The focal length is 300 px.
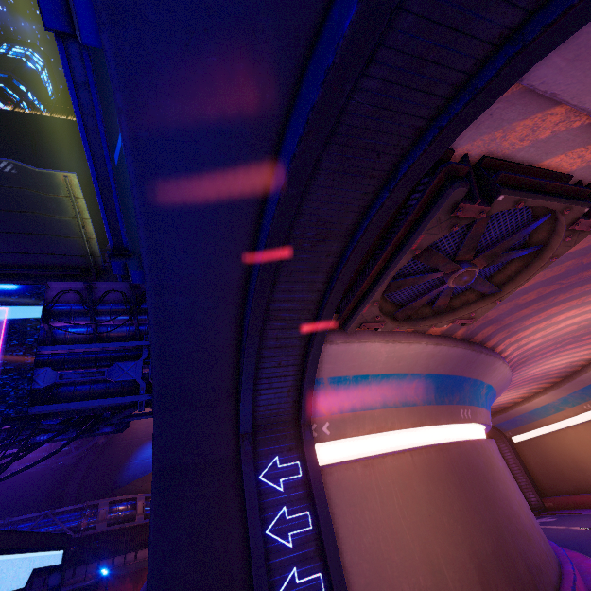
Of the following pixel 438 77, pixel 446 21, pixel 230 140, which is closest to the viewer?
pixel 446 21

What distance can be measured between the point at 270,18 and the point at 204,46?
92 centimetres

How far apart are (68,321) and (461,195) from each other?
45.1 feet

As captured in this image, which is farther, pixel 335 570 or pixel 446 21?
pixel 335 570

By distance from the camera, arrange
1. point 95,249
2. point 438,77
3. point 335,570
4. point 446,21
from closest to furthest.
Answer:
point 446,21
point 438,77
point 335,570
point 95,249

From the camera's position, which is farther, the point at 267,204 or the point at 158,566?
the point at 158,566

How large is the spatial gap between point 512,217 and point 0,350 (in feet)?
51.6

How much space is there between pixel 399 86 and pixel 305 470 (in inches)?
416

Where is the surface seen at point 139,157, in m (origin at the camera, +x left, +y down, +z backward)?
(2.68, -2.36, -5.21)

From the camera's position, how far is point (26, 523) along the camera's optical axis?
23583 mm

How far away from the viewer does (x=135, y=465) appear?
35193 mm

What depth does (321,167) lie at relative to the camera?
213 inches

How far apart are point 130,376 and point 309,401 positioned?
6.58 m

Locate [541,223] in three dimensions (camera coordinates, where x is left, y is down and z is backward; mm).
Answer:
(-6663, -1942, -8178)

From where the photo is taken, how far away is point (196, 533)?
27.5 feet

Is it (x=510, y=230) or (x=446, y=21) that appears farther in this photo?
(x=510, y=230)

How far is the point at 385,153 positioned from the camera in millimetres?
5331

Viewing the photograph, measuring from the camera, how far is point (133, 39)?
3735 millimetres

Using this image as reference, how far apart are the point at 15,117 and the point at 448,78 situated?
86.1 metres

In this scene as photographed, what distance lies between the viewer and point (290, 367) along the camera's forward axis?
10105 mm

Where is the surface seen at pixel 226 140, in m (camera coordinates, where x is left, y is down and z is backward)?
(1.19, -2.66, -5.22)

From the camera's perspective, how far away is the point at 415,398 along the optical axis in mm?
13637

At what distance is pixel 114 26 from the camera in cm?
359
